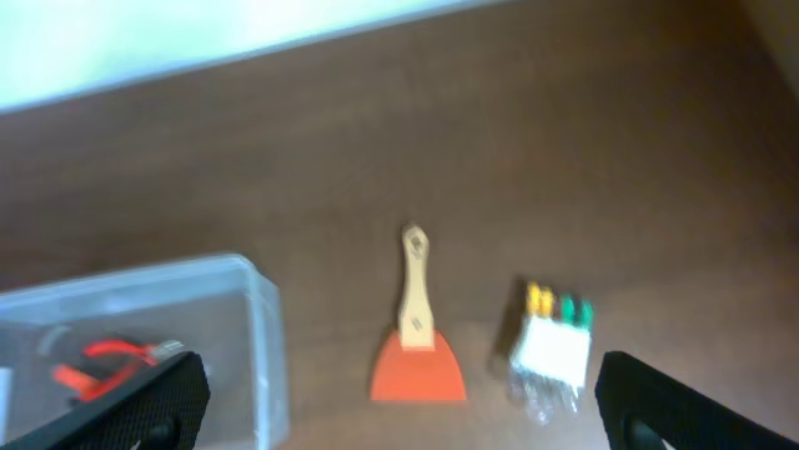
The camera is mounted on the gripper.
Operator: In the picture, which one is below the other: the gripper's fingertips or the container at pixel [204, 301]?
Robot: The gripper's fingertips.
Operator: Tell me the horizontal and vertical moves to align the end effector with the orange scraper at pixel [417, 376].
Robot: 0.021 m right / 0.245 m down.
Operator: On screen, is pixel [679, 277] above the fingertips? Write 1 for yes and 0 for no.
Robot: 1.
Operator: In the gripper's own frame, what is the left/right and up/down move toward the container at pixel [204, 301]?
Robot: 0.223 m left / 0.204 m down.
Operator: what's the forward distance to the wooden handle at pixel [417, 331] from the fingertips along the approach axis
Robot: 0.266 m.
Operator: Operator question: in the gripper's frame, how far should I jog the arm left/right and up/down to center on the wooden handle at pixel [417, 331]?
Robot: 0.021 m right / 0.206 m down.
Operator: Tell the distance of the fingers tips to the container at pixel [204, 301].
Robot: 0.435 m.
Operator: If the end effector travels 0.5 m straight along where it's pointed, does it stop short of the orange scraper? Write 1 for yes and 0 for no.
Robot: 0
